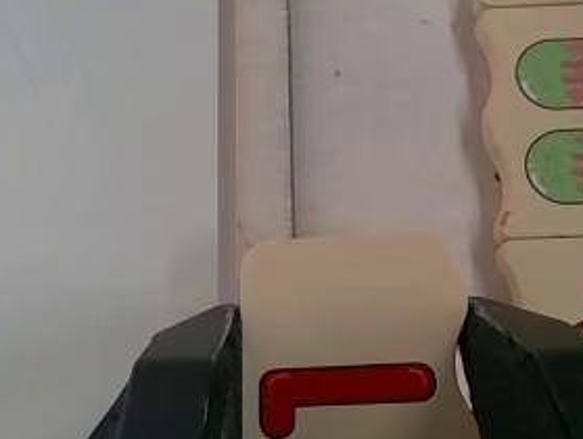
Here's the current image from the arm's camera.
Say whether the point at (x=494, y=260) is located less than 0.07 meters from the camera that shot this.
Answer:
no
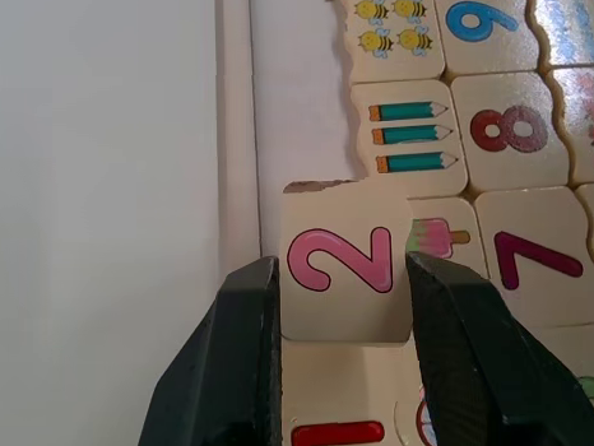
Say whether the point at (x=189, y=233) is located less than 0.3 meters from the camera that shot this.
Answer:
yes
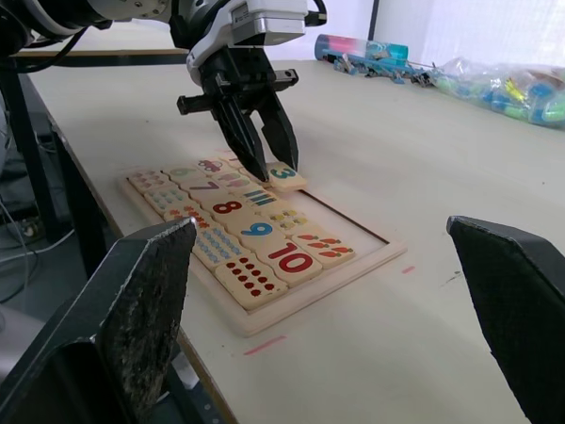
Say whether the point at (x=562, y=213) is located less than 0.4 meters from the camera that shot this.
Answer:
yes
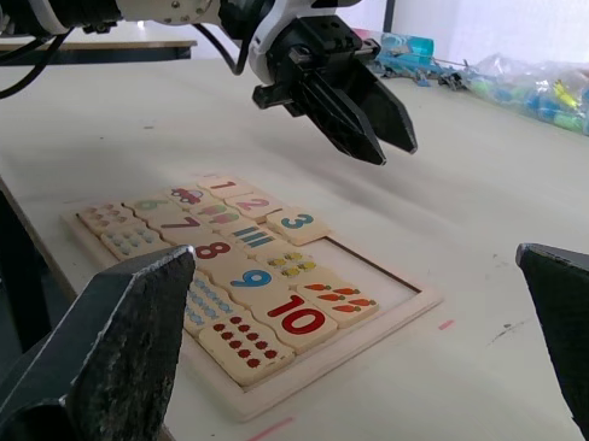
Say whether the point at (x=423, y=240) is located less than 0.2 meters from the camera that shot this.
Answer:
no
